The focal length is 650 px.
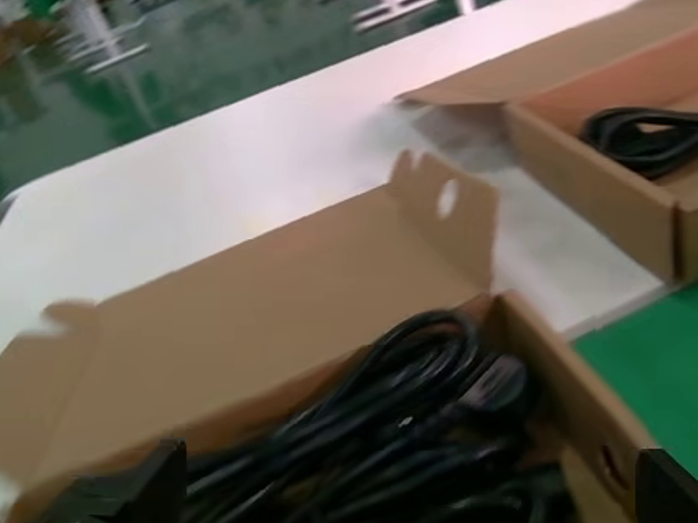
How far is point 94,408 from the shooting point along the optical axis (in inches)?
13.96

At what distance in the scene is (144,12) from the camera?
19.861 ft

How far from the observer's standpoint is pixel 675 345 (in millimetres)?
304

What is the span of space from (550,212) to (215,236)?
0.881 feet

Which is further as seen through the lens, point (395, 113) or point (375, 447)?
point (395, 113)

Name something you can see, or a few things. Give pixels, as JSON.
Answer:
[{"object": "cords", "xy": [401, 438]}]

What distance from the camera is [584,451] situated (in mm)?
265

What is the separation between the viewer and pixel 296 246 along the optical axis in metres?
0.456

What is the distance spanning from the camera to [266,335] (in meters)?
0.362

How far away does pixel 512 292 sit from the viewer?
12.08 inches

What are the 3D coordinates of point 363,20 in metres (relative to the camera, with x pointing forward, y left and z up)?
(3.914, -0.091, 1.497)

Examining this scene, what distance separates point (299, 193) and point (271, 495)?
30.9 centimetres

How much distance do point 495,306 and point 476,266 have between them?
0.085 ft

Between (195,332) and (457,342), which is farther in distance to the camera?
(195,332)

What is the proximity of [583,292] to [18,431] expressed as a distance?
30.0cm

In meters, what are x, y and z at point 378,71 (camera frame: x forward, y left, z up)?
(0.744, -0.035, 0.223)

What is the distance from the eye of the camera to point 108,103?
418.1cm
